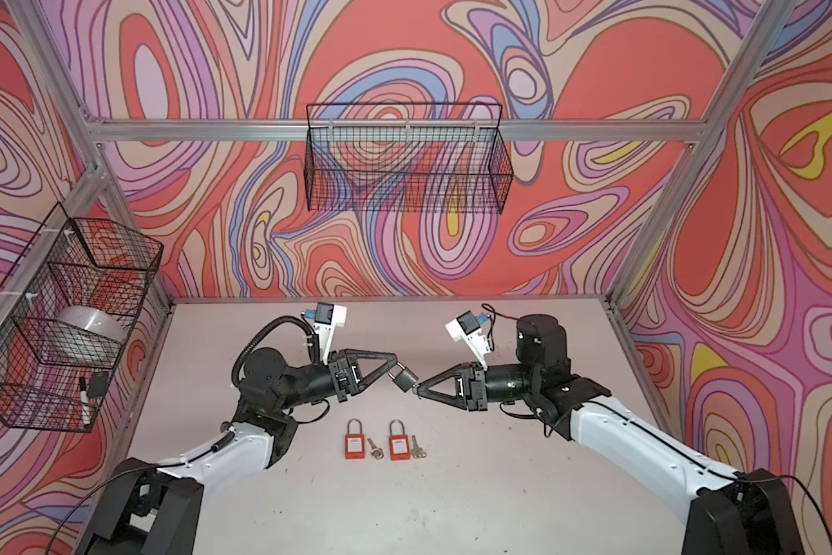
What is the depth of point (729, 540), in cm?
43.0
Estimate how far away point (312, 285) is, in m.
1.240
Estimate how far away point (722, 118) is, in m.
0.903
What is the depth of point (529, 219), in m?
1.122
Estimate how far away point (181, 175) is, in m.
1.013
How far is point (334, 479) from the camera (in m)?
0.918
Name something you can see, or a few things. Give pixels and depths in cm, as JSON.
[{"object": "white tape roll", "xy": [95, 323], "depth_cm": 74.8}]
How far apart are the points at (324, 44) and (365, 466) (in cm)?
78.7
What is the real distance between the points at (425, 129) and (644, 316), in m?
0.723
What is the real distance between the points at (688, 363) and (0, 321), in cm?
125.3
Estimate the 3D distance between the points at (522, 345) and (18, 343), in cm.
74.6
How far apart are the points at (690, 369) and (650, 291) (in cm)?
23.7
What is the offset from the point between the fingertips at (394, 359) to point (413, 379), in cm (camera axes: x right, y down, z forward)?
3.1, 3.1, 0.6
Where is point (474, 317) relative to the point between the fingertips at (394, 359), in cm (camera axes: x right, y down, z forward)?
12.3, -6.4, -0.9
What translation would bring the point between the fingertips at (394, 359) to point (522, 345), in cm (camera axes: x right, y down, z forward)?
18.2, -2.2, -5.3
